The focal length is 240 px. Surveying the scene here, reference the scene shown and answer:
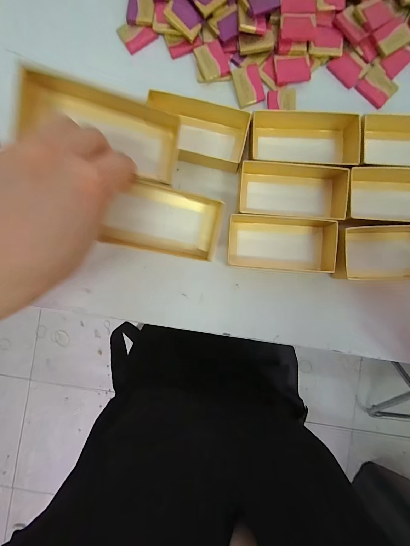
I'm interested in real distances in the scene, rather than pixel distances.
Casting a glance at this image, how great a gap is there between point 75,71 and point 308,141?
0.344 m

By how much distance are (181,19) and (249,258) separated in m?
0.279

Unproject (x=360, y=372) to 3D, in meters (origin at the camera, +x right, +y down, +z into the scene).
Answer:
(0.637, 0.407, 0.990)

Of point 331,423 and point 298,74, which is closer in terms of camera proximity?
point 298,74

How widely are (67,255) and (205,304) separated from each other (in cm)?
16.6

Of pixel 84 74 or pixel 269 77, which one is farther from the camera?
pixel 84 74

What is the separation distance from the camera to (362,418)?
0.994 metres

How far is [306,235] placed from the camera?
0.947 feet

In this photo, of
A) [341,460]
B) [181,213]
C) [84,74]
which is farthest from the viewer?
[341,460]

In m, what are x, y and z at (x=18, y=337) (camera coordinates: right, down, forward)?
(-0.780, 0.272, 1.017)

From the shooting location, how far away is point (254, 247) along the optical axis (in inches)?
11.40

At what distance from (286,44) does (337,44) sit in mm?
60

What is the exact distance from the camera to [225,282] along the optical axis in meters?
0.287

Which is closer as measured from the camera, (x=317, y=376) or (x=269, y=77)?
(x=269, y=77)

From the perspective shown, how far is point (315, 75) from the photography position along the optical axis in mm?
290

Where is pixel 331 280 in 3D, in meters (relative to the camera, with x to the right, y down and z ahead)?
(0.149, 0.009, 0.285)

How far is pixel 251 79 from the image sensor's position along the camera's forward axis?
282 millimetres

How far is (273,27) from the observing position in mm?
283

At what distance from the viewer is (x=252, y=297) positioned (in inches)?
11.40

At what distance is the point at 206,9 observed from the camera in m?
0.276

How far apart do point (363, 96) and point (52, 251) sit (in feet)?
1.215

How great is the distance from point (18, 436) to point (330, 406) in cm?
130.2

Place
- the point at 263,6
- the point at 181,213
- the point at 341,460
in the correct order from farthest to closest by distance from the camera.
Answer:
the point at 341,460 → the point at 263,6 → the point at 181,213
